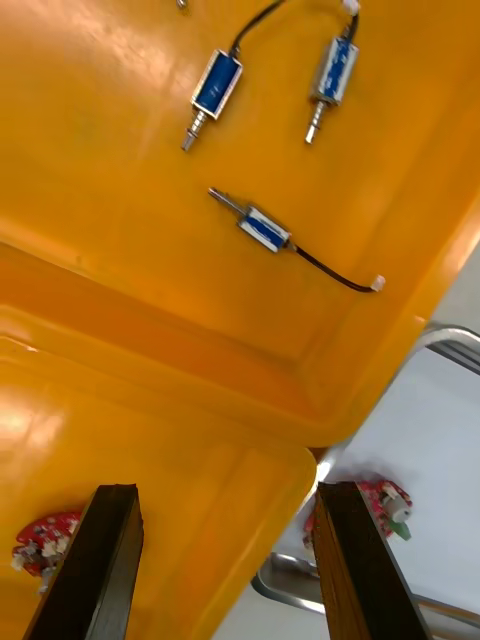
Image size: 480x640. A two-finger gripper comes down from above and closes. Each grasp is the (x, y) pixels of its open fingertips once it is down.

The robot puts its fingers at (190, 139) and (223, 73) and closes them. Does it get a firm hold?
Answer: No

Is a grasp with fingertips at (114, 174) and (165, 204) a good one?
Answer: No

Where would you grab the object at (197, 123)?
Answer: [[175, 87], [236, 126]]

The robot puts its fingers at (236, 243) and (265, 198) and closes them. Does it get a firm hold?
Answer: Yes

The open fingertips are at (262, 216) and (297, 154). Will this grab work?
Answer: No

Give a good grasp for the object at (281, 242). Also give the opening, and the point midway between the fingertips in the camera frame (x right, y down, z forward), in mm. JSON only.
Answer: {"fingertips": [[235, 247], [271, 197]], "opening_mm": 37, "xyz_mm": [14, -53, 239]}

